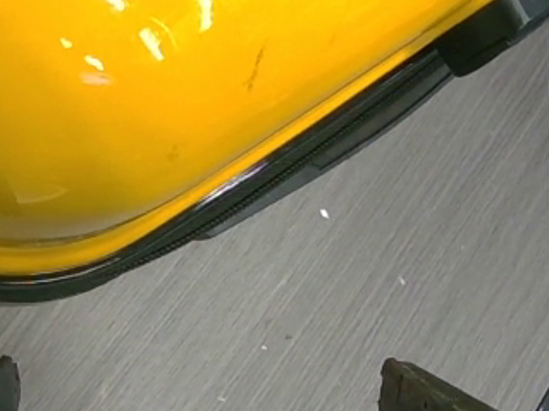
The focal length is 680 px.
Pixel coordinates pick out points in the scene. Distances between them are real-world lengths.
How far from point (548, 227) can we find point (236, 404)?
242 millimetres

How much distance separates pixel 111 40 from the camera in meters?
0.103

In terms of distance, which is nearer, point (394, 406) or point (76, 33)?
point (76, 33)

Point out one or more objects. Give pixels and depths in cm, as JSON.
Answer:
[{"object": "rounded yellow shell", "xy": [92, 45], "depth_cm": 10.2}]

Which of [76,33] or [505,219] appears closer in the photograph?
[76,33]

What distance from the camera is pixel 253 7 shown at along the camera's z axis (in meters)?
0.116

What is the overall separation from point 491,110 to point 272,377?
221 mm

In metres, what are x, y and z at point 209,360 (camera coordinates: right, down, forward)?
(-0.032, 0.077, 0.327)

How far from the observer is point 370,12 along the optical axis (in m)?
0.135

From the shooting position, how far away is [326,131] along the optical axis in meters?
0.202

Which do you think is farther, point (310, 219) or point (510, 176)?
point (510, 176)

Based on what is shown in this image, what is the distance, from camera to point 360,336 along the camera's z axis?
37.1cm

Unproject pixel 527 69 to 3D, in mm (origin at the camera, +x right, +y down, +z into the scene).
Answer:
(161, -85, 462)

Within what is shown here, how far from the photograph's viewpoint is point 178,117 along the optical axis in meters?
0.115

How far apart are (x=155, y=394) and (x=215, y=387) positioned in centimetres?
3.2

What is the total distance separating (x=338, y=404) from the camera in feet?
1.173

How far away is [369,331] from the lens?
1.228 feet

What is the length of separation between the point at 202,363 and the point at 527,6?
0.213m
